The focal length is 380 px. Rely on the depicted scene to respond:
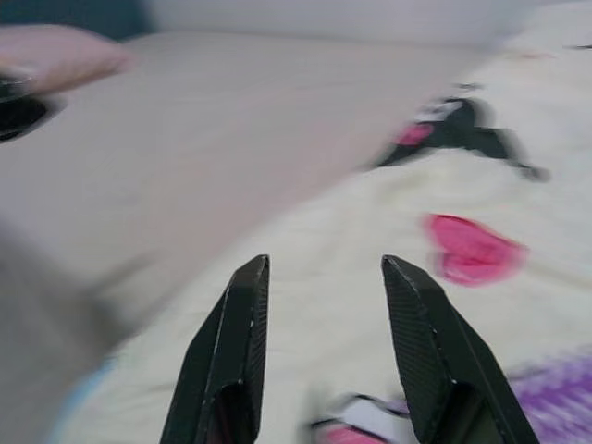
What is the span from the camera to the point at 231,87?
0.835m

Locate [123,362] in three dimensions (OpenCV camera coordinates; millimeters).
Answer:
(-104, 86, 224)

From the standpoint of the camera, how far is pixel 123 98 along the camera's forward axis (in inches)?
34.42

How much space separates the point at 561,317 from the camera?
230mm

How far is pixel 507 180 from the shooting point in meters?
0.351

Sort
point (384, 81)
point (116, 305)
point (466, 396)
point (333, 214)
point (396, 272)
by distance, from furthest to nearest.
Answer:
point (384, 81) > point (116, 305) > point (333, 214) > point (396, 272) > point (466, 396)

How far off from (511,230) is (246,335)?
0.285 meters

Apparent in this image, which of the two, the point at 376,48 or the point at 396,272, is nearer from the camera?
the point at 396,272

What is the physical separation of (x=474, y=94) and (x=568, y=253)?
0.288m

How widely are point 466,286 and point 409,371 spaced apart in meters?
0.194

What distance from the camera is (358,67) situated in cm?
82.3

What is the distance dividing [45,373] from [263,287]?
76.3 centimetres

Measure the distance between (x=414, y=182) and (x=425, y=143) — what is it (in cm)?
7.7

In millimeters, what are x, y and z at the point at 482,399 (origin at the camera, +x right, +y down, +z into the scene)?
(32, 32, 66)

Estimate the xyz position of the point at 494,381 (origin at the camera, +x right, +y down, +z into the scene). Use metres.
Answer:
(0.036, 0.030, 0.068)

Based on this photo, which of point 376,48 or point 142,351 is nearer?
point 142,351

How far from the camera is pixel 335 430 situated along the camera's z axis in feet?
0.548

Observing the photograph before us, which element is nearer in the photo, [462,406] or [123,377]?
[462,406]

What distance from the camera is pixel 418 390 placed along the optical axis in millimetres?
81

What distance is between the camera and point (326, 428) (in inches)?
6.64

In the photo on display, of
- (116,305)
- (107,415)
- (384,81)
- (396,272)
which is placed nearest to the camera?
(396,272)

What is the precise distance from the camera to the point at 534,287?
0.252m
